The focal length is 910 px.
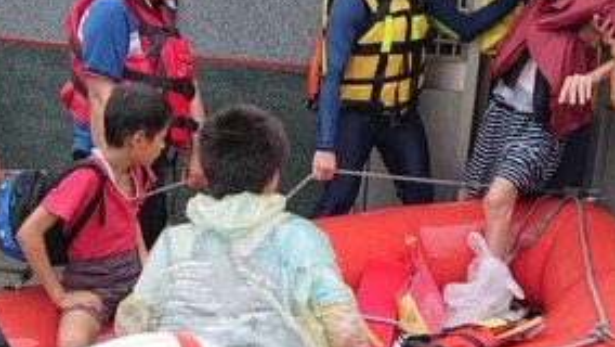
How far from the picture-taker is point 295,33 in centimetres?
485

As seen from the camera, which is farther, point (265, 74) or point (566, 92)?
point (265, 74)

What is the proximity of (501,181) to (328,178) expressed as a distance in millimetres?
650

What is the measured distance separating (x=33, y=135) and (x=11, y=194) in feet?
11.5

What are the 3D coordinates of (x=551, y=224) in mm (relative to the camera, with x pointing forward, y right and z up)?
(3430, 878, -184)

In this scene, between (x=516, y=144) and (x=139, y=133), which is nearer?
(x=139, y=133)

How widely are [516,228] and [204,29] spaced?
238 centimetres

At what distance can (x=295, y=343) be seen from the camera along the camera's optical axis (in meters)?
1.85

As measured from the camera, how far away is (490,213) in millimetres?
3378

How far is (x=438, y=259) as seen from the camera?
3.40m

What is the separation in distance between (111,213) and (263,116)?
2.33 ft

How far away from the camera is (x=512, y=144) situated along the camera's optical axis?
348 cm

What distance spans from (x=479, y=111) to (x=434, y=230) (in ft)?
3.58

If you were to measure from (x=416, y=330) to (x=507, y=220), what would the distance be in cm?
68

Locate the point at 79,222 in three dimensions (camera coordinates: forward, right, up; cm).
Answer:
(238, -61, -13)

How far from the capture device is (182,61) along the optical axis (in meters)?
3.06

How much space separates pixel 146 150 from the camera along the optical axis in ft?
7.94

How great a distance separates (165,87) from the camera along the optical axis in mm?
3027

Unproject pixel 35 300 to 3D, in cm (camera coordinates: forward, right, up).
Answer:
(251, -77, -36)

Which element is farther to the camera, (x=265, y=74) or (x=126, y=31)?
(x=265, y=74)

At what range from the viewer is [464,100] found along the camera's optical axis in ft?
13.6

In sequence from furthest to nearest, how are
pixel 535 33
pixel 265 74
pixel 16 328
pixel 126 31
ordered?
pixel 265 74 > pixel 535 33 > pixel 126 31 > pixel 16 328

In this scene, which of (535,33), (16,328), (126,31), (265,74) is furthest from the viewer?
(265,74)
